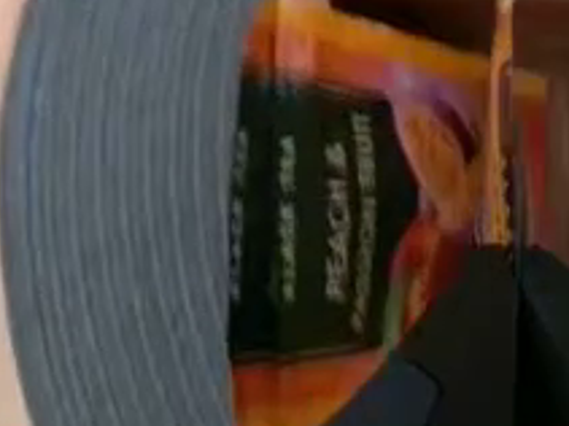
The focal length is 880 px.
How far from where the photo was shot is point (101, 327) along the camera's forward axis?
0.20 meters

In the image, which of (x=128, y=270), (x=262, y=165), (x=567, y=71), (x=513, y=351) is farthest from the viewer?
(x=128, y=270)

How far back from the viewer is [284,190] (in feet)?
0.40

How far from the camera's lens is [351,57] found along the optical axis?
132 mm

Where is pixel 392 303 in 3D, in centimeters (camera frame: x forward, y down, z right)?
(13.6, 1.4, 1.7)

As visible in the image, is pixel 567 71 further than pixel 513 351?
Yes

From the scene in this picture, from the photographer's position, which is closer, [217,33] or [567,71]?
[567,71]

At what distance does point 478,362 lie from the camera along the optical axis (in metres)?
0.07

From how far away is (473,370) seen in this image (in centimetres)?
7.2

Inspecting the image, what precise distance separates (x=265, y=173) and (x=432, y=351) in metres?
0.05

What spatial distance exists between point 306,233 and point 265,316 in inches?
0.50

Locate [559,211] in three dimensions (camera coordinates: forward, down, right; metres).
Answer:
(0.169, 0.000, 0.055)

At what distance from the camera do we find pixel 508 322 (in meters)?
0.08

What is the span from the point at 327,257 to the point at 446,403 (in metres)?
0.06

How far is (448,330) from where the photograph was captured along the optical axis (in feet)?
0.26

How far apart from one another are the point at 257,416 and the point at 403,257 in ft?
0.11

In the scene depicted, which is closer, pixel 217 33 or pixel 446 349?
pixel 446 349

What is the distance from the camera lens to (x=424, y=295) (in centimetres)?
14.1

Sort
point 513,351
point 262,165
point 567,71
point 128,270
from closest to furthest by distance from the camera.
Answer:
point 513,351 < point 262,165 < point 567,71 < point 128,270

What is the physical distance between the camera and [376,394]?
6.9cm

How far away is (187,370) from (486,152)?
0.08 metres

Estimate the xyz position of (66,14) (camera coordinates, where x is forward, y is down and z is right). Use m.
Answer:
(0.201, -0.044, -0.048)

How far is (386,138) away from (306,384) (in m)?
0.04
